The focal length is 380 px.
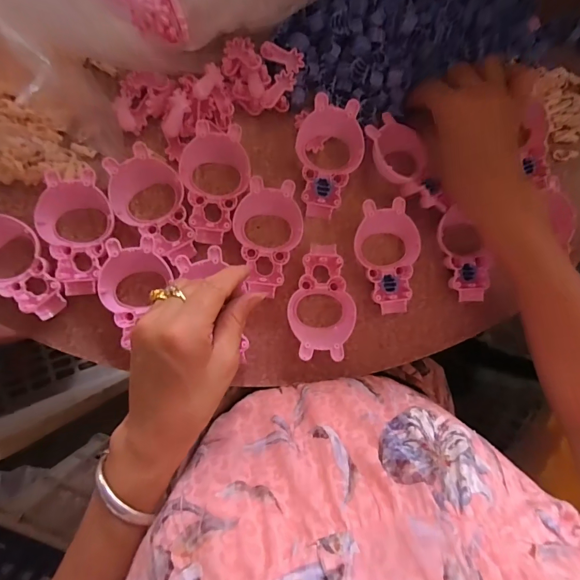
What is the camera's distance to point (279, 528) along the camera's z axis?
0.21 meters

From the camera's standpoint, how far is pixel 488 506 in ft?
0.65

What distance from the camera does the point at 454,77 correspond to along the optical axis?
0.31 metres

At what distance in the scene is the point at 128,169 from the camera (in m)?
0.33

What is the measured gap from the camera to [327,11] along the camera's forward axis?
1.125 ft

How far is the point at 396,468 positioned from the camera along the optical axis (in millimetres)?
226

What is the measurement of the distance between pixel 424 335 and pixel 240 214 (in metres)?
0.21

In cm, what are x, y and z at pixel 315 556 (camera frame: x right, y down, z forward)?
(1.3, 13.2, 18.7)

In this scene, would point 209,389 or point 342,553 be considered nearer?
point 342,553

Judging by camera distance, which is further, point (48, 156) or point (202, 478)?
point (48, 156)

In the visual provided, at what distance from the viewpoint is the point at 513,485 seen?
23.6 centimetres

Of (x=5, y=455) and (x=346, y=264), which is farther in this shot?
(x=5, y=455)

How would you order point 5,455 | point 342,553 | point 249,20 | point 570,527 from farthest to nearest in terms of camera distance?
point 5,455 → point 249,20 → point 570,527 → point 342,553

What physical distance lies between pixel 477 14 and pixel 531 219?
22.4cm

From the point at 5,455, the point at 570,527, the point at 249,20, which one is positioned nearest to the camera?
the point at 570,527

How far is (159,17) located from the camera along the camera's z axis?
30.1cm

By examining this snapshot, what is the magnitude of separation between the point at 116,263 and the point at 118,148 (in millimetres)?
103

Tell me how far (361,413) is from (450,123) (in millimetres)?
241

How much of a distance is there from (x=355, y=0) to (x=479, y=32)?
0.411 ft

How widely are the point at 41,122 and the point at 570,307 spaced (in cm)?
46.4

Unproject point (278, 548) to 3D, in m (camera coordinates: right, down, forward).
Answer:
(-0.006, 0.133, 0.197)

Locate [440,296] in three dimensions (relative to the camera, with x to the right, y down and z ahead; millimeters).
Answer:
(147, 7, 368)

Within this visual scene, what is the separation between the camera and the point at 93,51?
312mm
